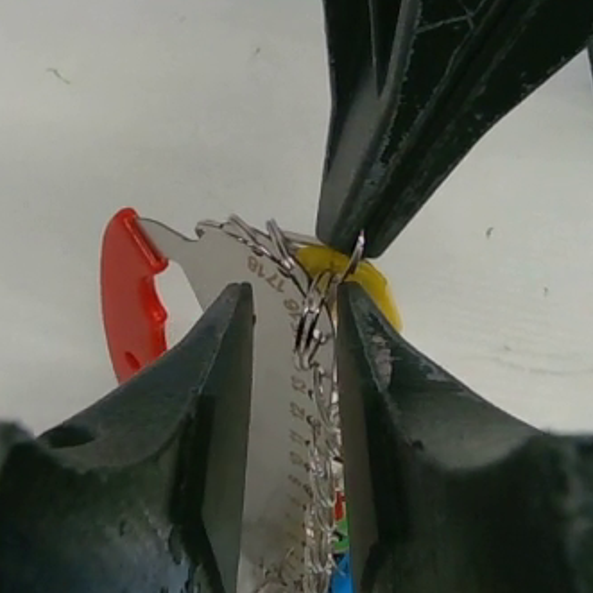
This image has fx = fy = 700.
For the fingers to line up with the yellow tag at (x=317, y=258), the hand should shift 0.5 cm to the right.
Measured sideways from the fingers, the position of the red strap is 4.7 cm to the left.
The estimated depth of the red strap from the camera is 21.0 cm.
